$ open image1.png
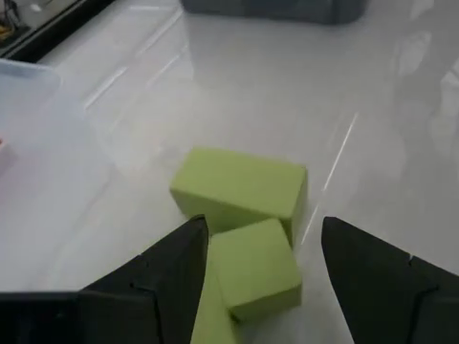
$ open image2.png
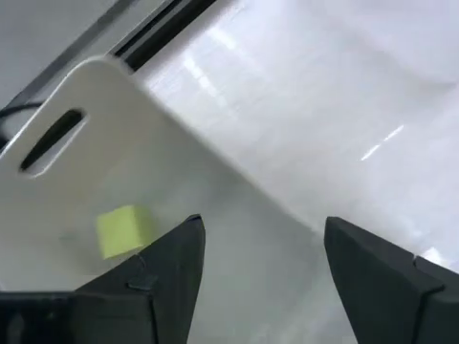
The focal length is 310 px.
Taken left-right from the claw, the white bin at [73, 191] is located 5 inches left.
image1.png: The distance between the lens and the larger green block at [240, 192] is 5 inches.
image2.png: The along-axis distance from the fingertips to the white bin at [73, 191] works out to 5 inches.
